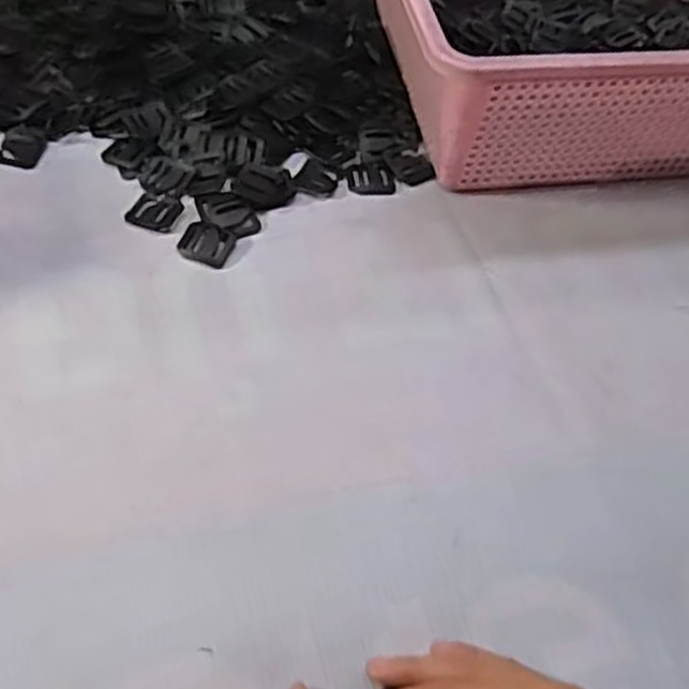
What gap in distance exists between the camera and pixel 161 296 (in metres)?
0.52

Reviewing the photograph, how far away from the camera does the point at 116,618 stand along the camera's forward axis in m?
0.40

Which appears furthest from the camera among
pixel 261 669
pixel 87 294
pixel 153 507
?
pixel 87 294

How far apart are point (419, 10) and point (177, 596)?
37.6 cm

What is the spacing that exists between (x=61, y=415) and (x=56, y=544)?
0.255 feet

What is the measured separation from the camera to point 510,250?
22.78 inches

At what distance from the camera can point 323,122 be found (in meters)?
0.63

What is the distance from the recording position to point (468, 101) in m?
0.52

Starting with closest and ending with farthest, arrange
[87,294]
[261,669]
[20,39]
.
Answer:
[261,669] < [87,294] < [20,39]

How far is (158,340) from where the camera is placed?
503mm

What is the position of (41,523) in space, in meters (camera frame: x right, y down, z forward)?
(-0.154, 0.092, 0.423)

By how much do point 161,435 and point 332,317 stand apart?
0.13 m

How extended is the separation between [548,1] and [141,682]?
0.64 m

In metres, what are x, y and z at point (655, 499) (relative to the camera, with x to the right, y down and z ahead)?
(0.174, 0.087, 0.455)

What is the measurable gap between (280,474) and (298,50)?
368 mm

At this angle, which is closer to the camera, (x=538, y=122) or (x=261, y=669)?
(x=261, y=669)

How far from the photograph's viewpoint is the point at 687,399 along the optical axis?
0.50 metres

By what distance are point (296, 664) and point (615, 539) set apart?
18.3cm

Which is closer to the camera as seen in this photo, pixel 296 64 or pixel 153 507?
pixel 153 507

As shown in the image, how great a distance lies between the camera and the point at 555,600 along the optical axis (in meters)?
0.42

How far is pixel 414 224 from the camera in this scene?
1.917 ft

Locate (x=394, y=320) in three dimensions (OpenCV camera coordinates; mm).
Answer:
(33, -14, 526)
